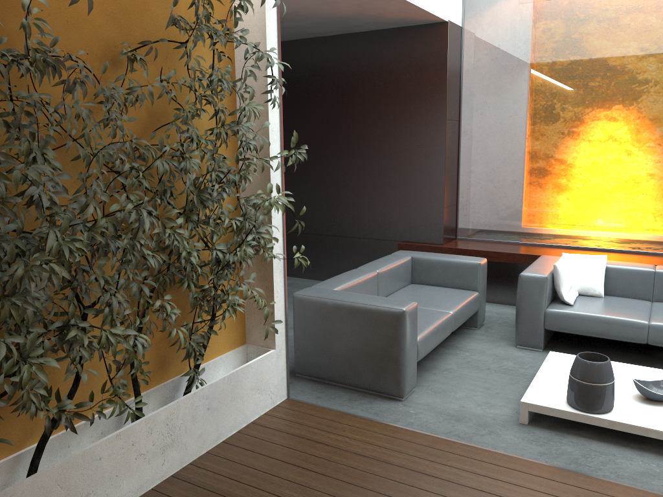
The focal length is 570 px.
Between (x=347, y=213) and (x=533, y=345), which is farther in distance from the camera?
(x=347, y=213)

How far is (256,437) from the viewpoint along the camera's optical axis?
3.46 metres

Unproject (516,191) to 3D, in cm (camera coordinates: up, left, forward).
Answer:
(64, -207, 644)

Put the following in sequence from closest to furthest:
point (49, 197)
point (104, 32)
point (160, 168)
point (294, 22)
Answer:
point (49, 197), point (160, 168), point (104, 32), point (294, 22)

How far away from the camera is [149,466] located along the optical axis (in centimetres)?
293

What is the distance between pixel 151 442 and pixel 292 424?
0.97 metres

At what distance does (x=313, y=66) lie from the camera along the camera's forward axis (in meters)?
6.95

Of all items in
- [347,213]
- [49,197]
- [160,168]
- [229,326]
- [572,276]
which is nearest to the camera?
[49,197]

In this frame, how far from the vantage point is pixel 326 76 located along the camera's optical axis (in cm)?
688

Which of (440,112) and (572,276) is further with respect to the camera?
(440,112)

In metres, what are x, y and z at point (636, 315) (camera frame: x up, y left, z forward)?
(-0.53, -2.40, 4.52)

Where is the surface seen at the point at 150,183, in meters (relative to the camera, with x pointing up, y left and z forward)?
(0.35, 0.98, 3.11)

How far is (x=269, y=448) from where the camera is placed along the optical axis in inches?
131

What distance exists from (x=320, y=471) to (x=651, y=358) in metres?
3.09

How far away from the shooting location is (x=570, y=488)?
2.91 meters

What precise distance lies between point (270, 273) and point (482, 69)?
13.2 feet

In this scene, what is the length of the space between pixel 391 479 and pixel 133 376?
1.46 m

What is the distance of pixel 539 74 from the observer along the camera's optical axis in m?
6.12

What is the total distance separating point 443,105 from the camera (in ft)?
20.4

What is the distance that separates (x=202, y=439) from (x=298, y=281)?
418 centimetres

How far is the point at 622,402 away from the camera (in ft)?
11.7

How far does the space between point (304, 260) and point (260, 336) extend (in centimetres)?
67

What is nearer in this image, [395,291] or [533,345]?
[533,345]
